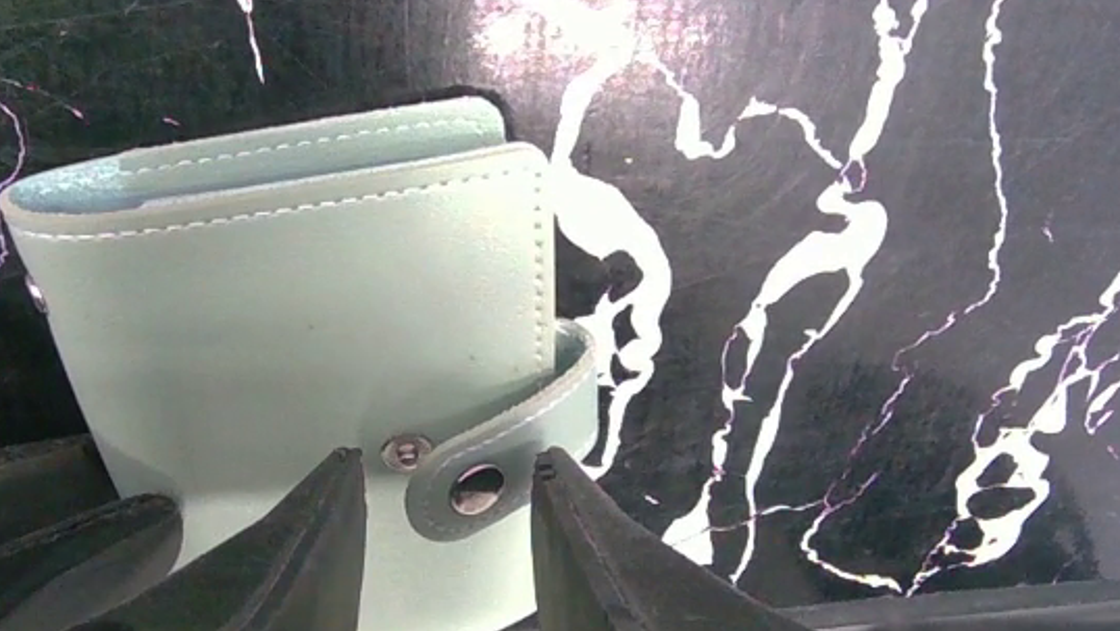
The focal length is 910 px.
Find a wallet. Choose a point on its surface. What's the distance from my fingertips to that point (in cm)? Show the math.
Where the fingertips would meet: at (446, 469), depth ≈ 14.9 cm
Wallet: at (292, 275), depth ≈ 13.3 cm
Ahead = object depth - fingertip depth = 13.3 - 14.9 = -1.6 cm
Right of the fingertips ≈ -2.2 cm
Down from the fingertips ≈ -3.0 cm
Total distance = sqrt(ahead^2 + right^2 + down^2) = sqrt((-1.6)^2 + (-2.2)^2 + (-3.0)^2) = 4.0 cm
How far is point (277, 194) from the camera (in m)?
0.12
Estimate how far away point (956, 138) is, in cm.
15.6
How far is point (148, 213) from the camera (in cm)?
12.3
